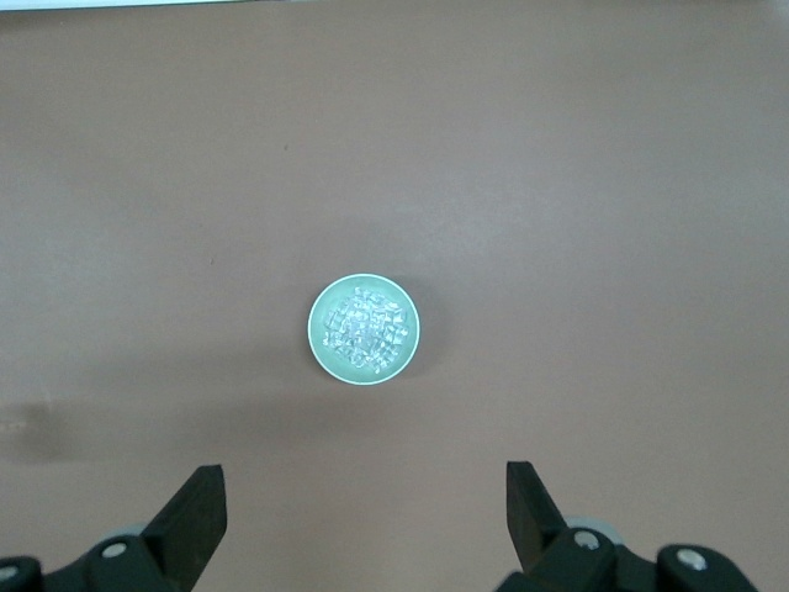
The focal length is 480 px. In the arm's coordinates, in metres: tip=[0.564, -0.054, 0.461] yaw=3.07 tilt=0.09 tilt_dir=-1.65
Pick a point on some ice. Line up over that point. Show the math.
Ice: pixel (365, 326)
Going straight down, the gripper lands at: (385, 335)
Offset right in the image ≈ -0.026 m
Offset up in the image ≈ 0.012 m
Image right, in the arm's axes = (cos(yaw), sin(yaw)) = (cos(3.07), sin(3.07)) = (-0.997, 0.072)
Image up, in the arm's axes = (-sin(yaw), cos(yaw)) = (-0.072, -0.997)
Move = offset right * image right + offset up * image up = -0.026 * (-0.997, 0.072) + 0.012 * (-0.072, -0.997) = (0.025, -0.014) m
Target = tip + move = (0.564, -0.054) + (0.025, -0.014) = (0.589, -0.068) m
Length of the move = sqrt(0.025^2 + (-0.014)^2) = 0.029 m
Lined up already (within 0.02 m)? 0.029 >= 0.02, so no
